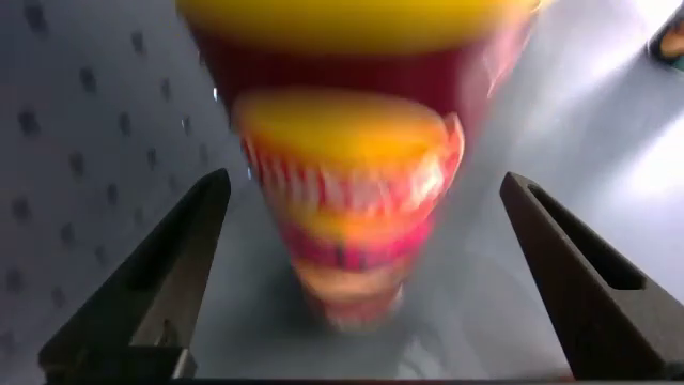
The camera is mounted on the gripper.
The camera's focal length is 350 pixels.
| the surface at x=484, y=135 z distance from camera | 28 centimetres. |
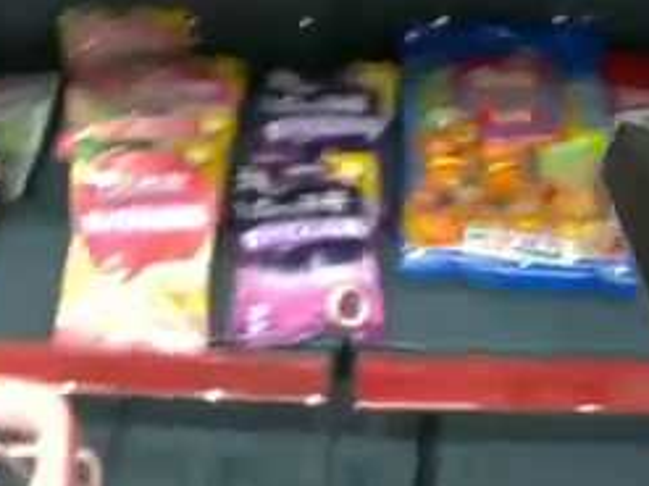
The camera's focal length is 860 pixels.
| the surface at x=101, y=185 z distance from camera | 63 centimetres. |
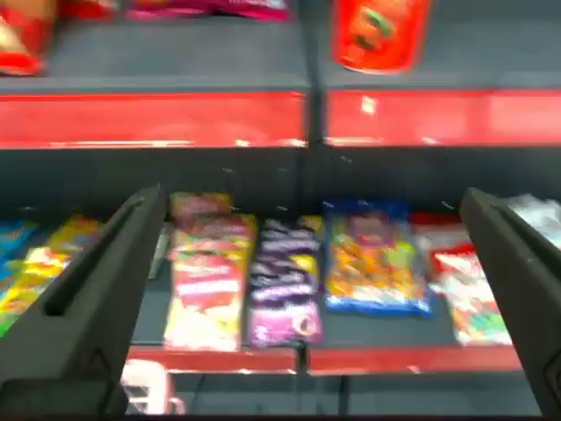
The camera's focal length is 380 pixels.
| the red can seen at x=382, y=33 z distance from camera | 27 centimetres. |
